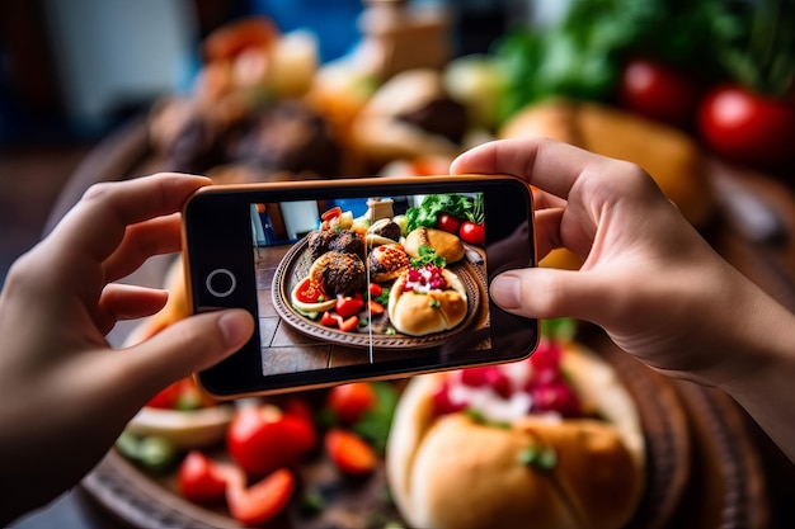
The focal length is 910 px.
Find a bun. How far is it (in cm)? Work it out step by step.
Position in the image: (624, 145)
Endpoints: (527, 107), (713, 195)
Size in the image = sqrt((713 - 527)^2 + (195 - 107)^2) = 206 px
Physical size ≈ 15.1 cm
Distance from the camera = focal length * physical size / size in the image = 910 * 15.1 / 206 = 66.7 cm
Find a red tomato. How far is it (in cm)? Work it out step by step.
Position in the image: (268, 439)
Endpoints: (226, 442), (315, 435)
Size in the image = sqrt((315 - 226)^2 + (442 - 435)^2) = 89 px
Physical size ≈ 4.7 cm
Distance from the camera = focal length * physical size / size in the image = 910 * 4.7 / 89 = 48.1 cm
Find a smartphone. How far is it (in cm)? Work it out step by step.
Position in the image: (360, 277)
Endpoints: (189, 287), (535, 264)
Size in the image = sqrt((535 - 189)^2 + (287 - 264)^2) = 347 px
Physical size ≈ 12.2 cm
Distance from the camera = focal length * physical size / size in the image = 910 * 12.2 / 347 = 32.0 cm
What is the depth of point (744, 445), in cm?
44.2
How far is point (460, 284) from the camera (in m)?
0.331
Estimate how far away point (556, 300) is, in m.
0.308
